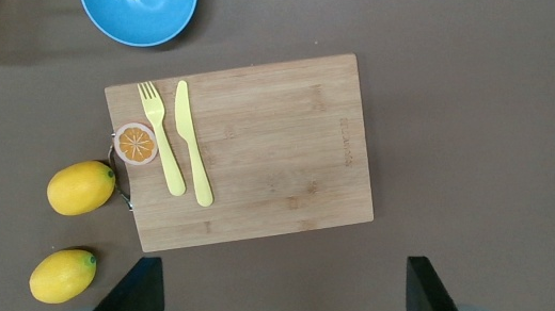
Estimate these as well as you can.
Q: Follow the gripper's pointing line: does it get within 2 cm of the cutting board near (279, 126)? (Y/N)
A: N
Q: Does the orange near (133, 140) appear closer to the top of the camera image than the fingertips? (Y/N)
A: Y.
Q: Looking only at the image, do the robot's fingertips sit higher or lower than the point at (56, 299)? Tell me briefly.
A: The robot's fingertips are higher in the image.
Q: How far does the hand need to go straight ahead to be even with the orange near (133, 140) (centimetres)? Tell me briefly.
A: The orange near (133, 140) is 38.0 cm ahead.
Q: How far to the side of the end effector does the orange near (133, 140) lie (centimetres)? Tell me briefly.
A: 22.5 cm left to line up with the orange near (133, 140).
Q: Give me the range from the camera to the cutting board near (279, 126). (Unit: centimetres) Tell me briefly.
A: Roughly 55.2 cm from the viewpoint.
